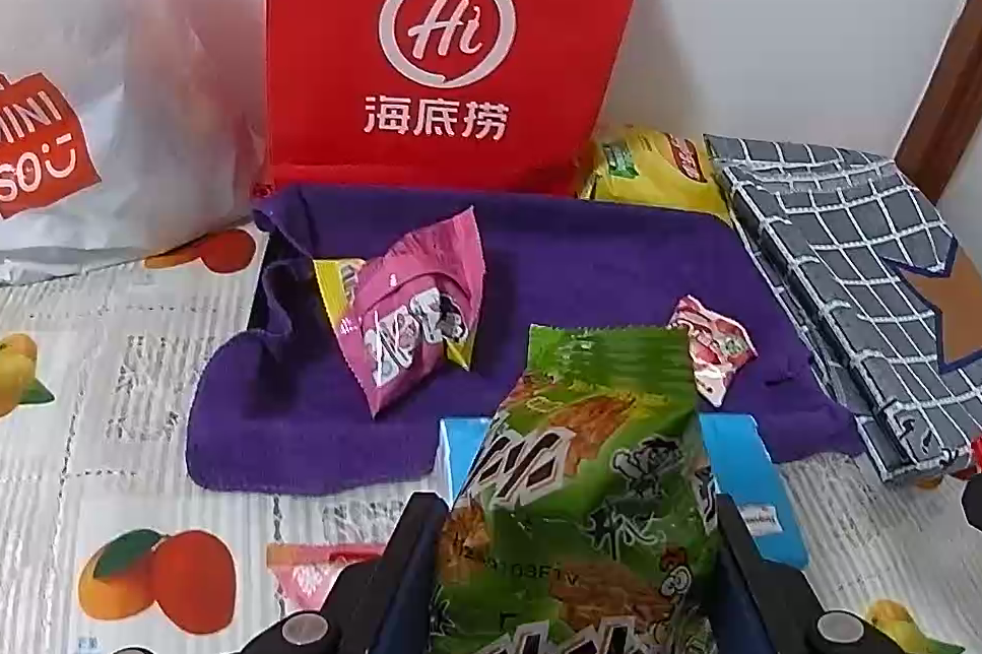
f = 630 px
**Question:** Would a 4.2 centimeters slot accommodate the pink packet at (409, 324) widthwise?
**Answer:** No.

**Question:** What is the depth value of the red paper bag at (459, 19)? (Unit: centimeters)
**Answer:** 34.0 centimeters.

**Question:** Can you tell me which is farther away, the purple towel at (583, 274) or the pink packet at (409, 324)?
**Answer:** The purple towel.

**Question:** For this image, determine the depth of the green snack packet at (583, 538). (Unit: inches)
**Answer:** 3.6 inches.

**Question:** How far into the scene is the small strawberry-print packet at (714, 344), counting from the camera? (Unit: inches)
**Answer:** 15.3 inches.

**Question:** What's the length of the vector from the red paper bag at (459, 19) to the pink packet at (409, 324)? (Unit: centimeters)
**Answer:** 19.1 centimeters.

